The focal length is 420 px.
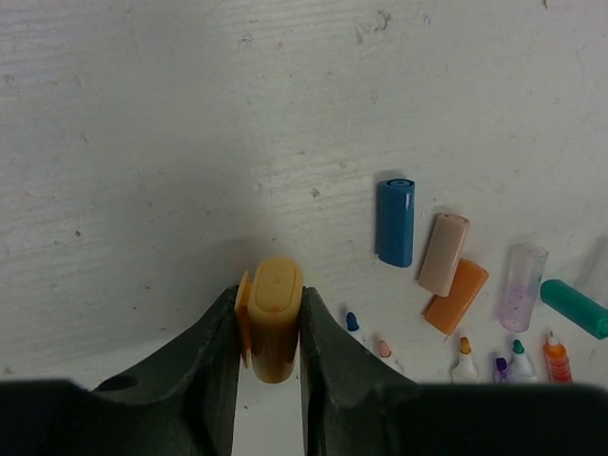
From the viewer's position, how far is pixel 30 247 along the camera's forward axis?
4.91 inches

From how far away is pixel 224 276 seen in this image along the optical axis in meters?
0.147

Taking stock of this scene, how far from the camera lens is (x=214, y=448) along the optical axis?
89 millimetres

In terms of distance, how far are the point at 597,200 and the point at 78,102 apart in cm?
20.4

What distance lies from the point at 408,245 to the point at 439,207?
0.022 meters

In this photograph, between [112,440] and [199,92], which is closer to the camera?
[112,440]

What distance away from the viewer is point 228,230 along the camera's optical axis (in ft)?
0.461

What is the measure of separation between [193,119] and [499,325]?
16.4 centimetres

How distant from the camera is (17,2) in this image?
0.101 meters

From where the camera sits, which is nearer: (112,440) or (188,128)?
(112,440)

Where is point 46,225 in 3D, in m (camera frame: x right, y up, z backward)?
(-0.076, 0.001, -0.123)

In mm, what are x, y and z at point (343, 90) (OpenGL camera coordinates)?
(12, 43, -133)

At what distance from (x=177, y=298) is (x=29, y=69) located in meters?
0.080

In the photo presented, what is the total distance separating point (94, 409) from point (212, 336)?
0.057 meters

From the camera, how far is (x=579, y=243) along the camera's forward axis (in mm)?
191

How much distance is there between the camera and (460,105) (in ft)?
0.481

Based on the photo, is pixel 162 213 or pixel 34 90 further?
pixel 162 213

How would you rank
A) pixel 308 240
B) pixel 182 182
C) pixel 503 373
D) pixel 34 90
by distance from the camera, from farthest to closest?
pixel 503 373 → pixel 308 240 → pixel 182 182 → pixel 34 90

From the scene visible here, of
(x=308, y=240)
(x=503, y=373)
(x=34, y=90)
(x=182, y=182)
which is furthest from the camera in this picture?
(x=503, y=373)

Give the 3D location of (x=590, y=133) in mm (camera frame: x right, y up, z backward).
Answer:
(115, 38, -168)

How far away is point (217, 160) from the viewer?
0.130 meters

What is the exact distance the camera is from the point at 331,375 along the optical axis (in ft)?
0.246
